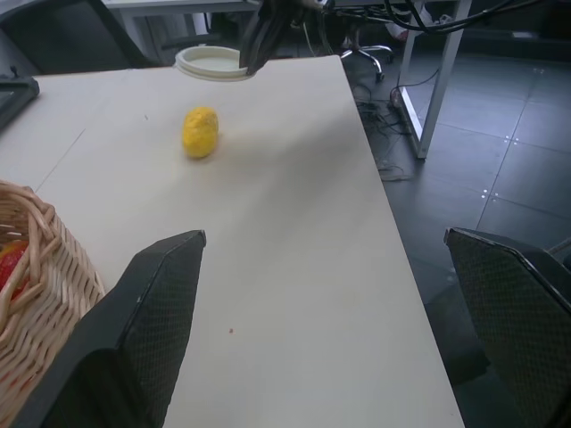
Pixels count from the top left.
For this image, determine the depth of the spot at pixel column 103, row 300. (Unit: m) Roughly is fine. Answer in a sentence.
The picture puts the spot at pixel column 103, row 300 at a depth of 0.06 m.

The spot at pixel column 67, row 258 — depth? (Unit: m) Roughly is fine. Answer in a sentence.
The spot at pixel column 67, row 258 is at a depth of 0.20 m.

Which is nearer to the camera, would you say: the spot at pixel column 335, row 341 or the spot at pixel column 335, row 133? Answer in a sentence.
Between the spot at pixel column 335, row 133 and the spot at pixel column 335, row 341, the nearer to the camera turns out to be the spot at pixel column 335, row 341.

Taking depth into account, what's the distance between the spot at pixel column 335, row 133 and the spot at pixel column 103, row 300? (Unit: m) Roughly is fine. Answer in a sentence.
The spot at pixel column 335, row 133 and the spot at pixel column 103, row 300 are 0.40 m apart.

What's the camera depth reading for the spot at pixel column 29, row 218? (Unit: m) Roughly is fine. Answer in a sentence.
Relative to the camera, the spot at pixel column 29, row 218 sits at a depth of 0.19 m.

Please tell me the depth of the spot at pixel column 376, row 342 as seen from the camera. (Unit: m) Roughly is fine. Answer in a sentence.
The spot at pixel column 376, row 342 is at a depth of 0.23 m.

Please report the distance between the lens and the spot at pixel column 9, row 100. (Unit: m) Roughly is fine. Answer in a sentence.
The spot at pixel column 9, row 100 appears at a camera distance of 0.50 m.

